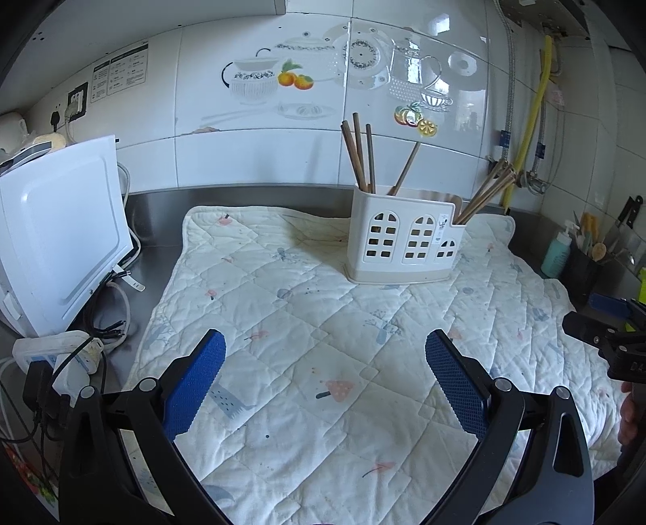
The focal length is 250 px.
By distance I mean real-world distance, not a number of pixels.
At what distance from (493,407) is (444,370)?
32mm

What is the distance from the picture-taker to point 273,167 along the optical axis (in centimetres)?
44.4

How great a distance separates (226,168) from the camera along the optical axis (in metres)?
0.431

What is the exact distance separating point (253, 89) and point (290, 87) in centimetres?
6.8

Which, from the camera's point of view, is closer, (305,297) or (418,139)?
(305,297)

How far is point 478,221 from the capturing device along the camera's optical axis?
0.509 metres

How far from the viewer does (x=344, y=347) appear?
27.2cm

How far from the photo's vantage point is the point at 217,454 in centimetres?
14.6

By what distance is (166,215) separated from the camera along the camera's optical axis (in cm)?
44.0

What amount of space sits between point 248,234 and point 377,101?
0.360 m

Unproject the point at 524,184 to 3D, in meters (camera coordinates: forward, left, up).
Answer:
(0.485, -0.534, 0.206)

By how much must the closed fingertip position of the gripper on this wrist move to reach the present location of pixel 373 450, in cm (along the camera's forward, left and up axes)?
(3.6, -4.2, -12.8)

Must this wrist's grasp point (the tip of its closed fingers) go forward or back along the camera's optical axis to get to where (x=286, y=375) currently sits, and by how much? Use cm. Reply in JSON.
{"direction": "forward", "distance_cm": 10.1}

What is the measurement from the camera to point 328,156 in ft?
1.465

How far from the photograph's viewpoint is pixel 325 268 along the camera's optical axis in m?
0.415

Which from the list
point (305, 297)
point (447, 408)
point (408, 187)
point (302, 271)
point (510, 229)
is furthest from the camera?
point (510, 229)

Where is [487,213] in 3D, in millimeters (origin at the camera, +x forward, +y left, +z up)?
(519, -403, 121)

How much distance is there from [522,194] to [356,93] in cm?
53.2

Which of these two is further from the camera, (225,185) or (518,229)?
(518,229)

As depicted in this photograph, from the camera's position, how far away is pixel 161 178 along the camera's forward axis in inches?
16.34

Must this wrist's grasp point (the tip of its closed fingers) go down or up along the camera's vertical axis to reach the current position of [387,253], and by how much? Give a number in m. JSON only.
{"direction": "up", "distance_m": 0.047}

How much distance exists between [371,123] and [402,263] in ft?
0.894

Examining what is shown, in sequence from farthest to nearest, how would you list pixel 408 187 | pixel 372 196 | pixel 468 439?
pixel 408 187 → pixel 372 196 → pixel 468 439

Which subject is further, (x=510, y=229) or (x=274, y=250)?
(x=510, y=229)

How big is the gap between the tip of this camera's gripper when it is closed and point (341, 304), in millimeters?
211

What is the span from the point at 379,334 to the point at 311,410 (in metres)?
0.131

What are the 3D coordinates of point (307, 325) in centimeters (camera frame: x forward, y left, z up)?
(29.9, 2.2, -7.8)
